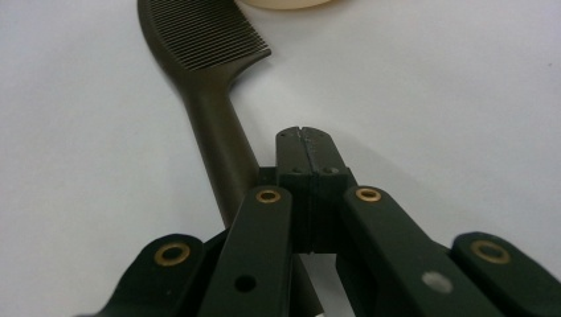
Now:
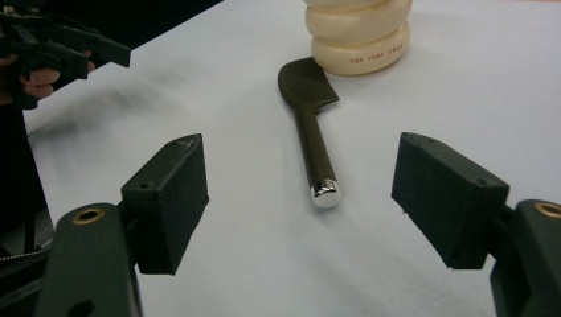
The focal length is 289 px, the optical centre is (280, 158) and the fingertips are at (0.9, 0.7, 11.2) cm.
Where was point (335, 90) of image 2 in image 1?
[262, 36]
